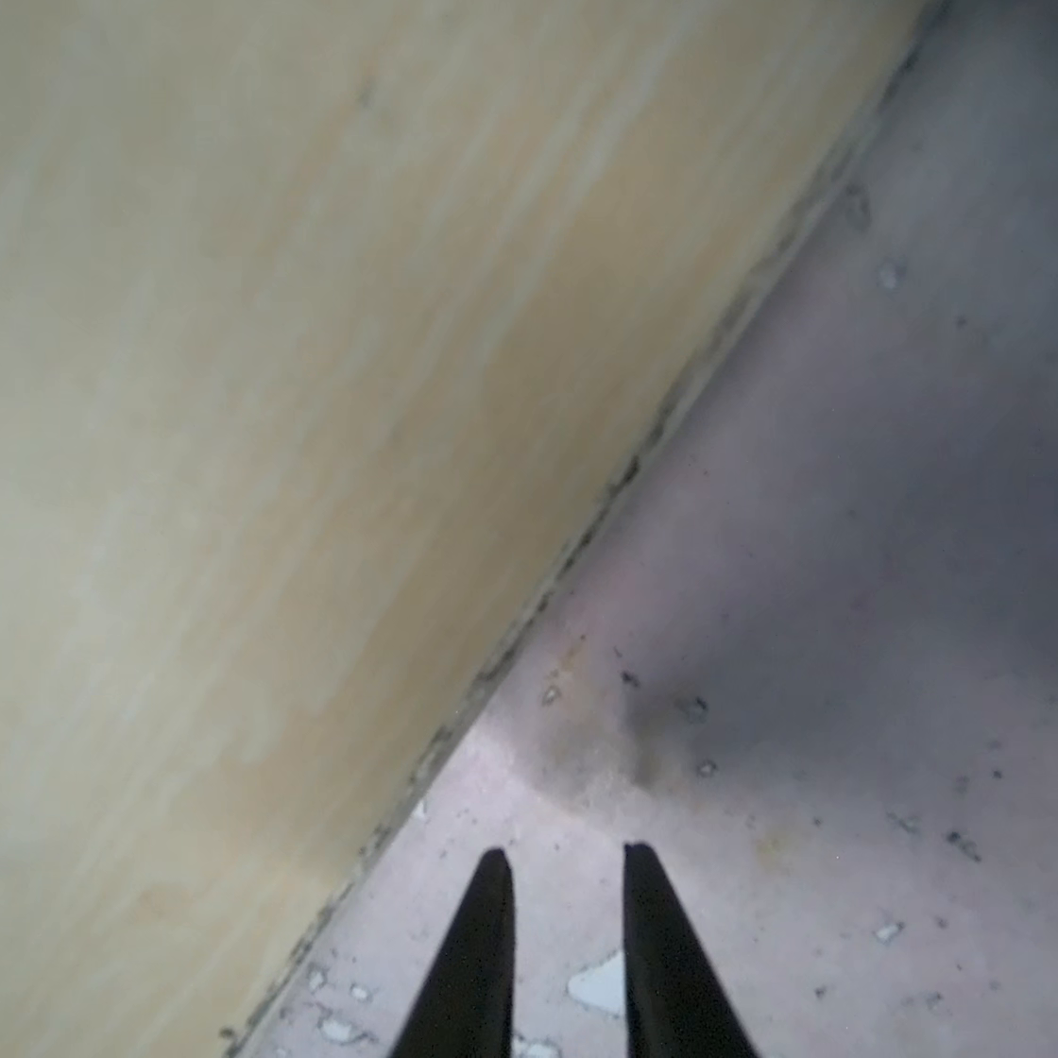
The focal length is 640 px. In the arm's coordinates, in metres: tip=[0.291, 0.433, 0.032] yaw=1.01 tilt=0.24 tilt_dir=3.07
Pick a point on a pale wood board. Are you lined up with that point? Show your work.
Pale wood board: pixel (195, 272)
Where the gripper would land: (566, 806)
Gap right in the picture ≈ -0.045 m
Gap up in the picture ≈ 0.079 m
Picture right, in the arm's axes = (cos(yaw), sin(yaw)) = (cos(1.01), sin(1.01)) = (0.532, 0.847)
Picture up, in the arm's axes = (-sin(yaw), cos(yaw)) = (-0.847, 0.532)
Move = gap right · picture right + gap up · picture up = -0.045 · (0.532, 0.847) + 0.079 · (-0.847, 0.532) = (-0.091, 0.004) m
Goal = tip + move = (0.291, 0.433) + (-0.091, 0.004) = (0.200, 0.437) m
Distance to move = √((-0.091)² + 0.004²) = 0.091 m
Lined up (within 0.02 m)? 0.091 ≥ 0.02, so no
